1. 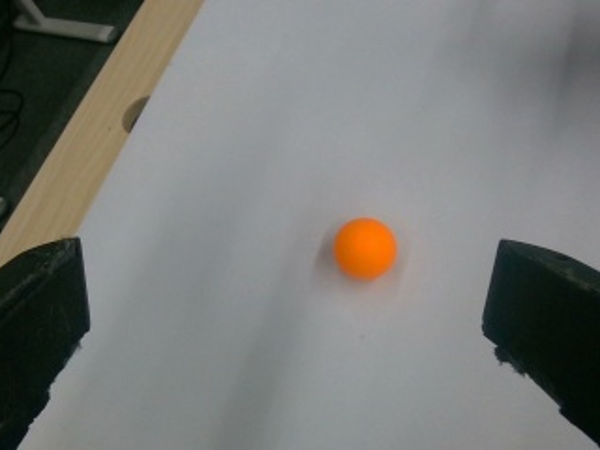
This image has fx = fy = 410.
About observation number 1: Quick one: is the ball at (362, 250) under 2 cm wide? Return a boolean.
false
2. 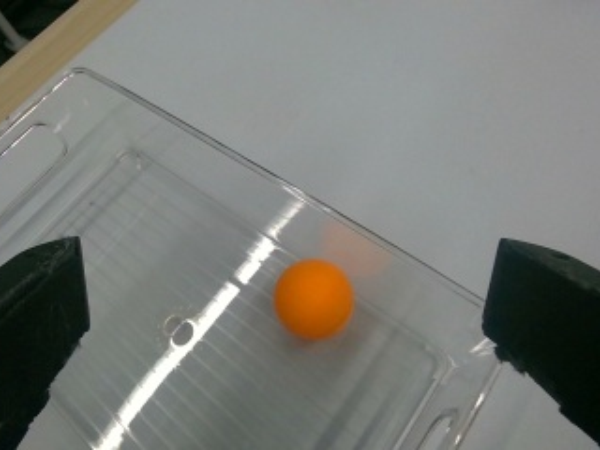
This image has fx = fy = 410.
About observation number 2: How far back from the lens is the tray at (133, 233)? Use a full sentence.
The tray at (133, 233) appears at a camera distance of 27.4 cm.
